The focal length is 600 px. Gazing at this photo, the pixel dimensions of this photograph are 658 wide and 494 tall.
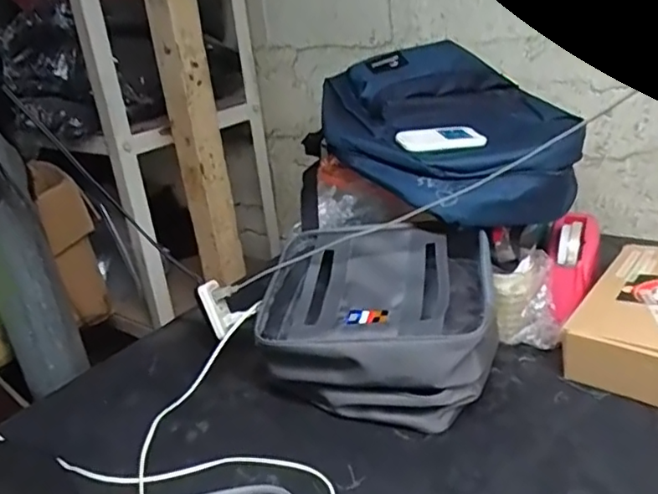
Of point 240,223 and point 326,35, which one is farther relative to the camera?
point 240,223

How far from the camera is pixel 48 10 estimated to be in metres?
1.169

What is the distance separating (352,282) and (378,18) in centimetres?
72.2

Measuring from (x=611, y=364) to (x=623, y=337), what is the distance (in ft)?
0.122

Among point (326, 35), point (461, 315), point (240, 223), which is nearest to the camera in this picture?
point (461, 315)

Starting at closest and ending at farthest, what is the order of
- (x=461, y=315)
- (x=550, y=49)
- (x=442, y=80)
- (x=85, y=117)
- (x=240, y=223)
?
(x=461, y=315), (x=442, y=80), (x=550, y=49), (x=85, y=117), (x=240, y=223)

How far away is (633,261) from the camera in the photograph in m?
0.835

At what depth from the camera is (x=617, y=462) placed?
61.2 cm

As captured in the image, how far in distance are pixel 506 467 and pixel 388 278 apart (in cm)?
25.4

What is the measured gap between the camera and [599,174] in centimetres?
110.8

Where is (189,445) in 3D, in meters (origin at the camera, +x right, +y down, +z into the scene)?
(-0.162, 0.230, 0.692)

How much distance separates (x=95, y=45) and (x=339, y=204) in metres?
0.607

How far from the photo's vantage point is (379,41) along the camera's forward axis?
127.7 cm

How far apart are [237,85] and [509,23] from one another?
655mm

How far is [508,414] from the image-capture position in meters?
0.705

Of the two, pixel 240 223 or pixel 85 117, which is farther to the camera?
pixel 240 223

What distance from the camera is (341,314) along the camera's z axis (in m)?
0.715

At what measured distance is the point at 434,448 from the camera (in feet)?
2.170

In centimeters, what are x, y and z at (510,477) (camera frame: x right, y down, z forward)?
(18.6, 23.7, 61.3)

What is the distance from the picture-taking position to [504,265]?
31.64 inches

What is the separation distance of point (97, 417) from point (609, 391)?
0.629 meters

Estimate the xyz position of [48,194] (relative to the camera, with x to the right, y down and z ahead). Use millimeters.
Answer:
(-550, -103, 1170)

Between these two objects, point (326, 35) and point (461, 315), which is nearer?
point (461, 315)
